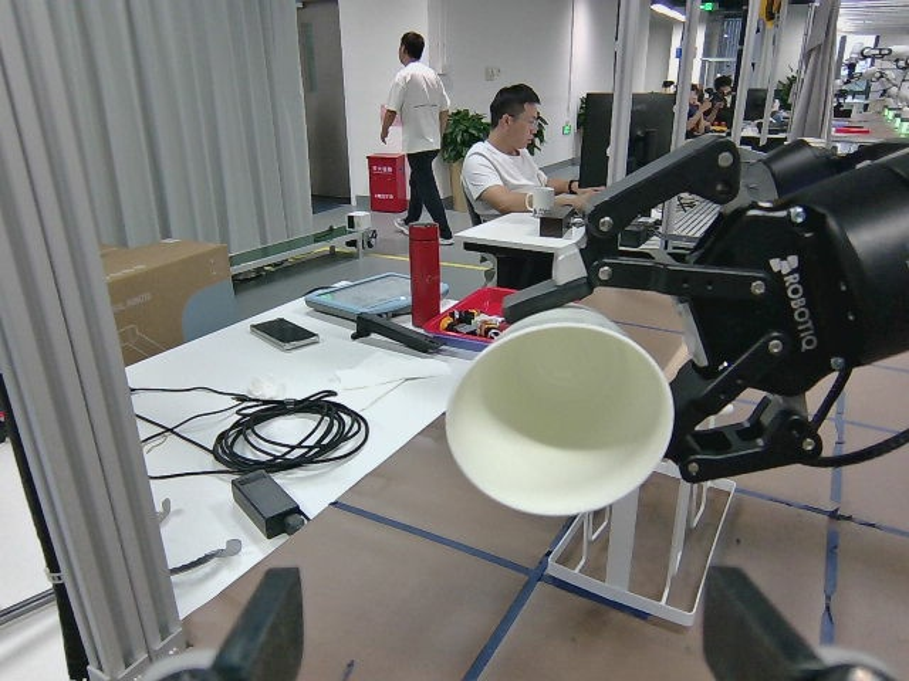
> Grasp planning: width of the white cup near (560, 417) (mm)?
78 mm.
